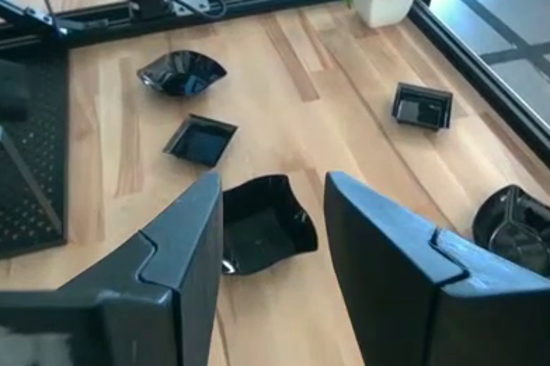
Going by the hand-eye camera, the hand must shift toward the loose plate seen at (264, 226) down.
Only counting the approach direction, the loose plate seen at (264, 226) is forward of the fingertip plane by 27.0 centimeters.
